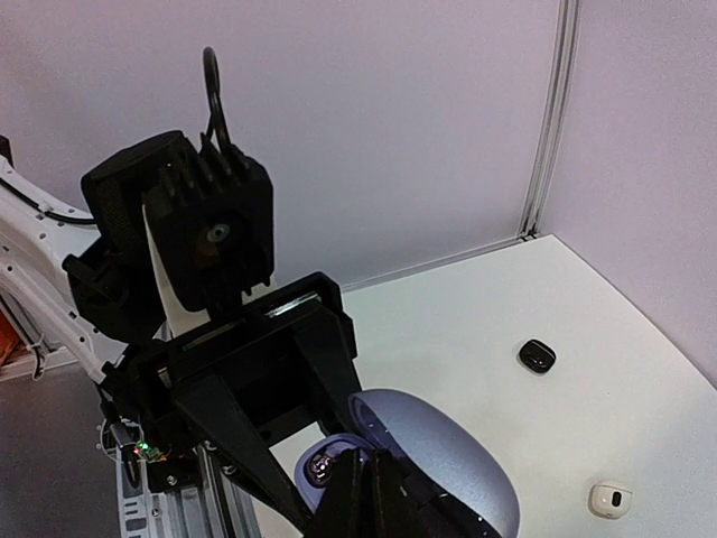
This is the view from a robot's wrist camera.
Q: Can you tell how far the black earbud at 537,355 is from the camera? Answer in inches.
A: 19.6
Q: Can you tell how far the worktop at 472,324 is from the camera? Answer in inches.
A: 22.6
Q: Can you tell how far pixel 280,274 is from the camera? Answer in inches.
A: 25.2
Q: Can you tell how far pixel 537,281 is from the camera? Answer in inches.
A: 25.4
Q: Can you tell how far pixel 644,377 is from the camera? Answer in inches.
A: 18.3
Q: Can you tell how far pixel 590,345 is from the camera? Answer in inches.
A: 20.6
